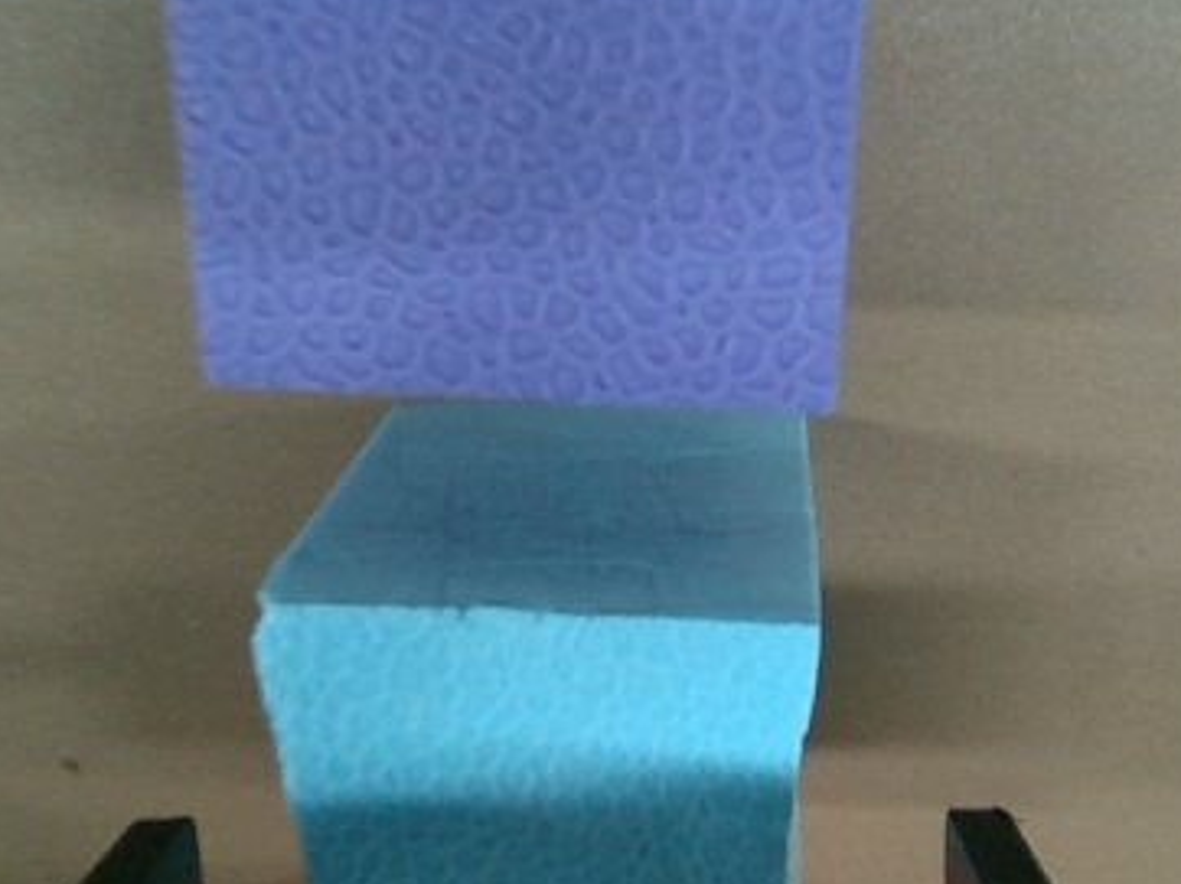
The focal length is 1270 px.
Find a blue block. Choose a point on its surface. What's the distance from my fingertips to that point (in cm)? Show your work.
Where the fingertips would meet: pixel (577, 846), depth ~ 16.4 cm
Blue block: pixel (539, 634), depth ~ 11.9 cm
Forward = object depth - fingertip depth = 11.9 - 16.4 = -4.5 cm
Right of the fingertips ~ -0.1 cm
Down from the fingertips ~ -3.6 cm
Total distance = sqrt(forward**2 + right**2 + down**2) = sqrt((-4.5)**2 + (-0.1)**2 + (-3.6)**2) = 5.8 cm
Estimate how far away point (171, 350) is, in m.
0.188
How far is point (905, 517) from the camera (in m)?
0.190
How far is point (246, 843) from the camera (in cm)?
21.9
